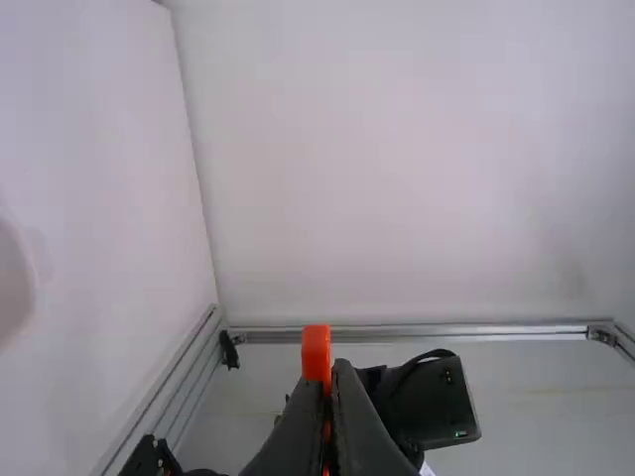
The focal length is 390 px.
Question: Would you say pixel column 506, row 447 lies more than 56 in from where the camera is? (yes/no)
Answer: No.

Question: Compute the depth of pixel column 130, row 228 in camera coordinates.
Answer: Maybe 25.4 in.

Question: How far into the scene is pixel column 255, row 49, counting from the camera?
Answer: Maybe 32.8 in.

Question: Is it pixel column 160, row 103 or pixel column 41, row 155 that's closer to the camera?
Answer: That's pixel column 41, row 155.

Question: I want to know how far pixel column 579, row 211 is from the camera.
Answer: Depth: 34.9 in.

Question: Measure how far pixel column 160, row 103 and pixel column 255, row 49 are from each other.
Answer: Straight line: 9.4 in.

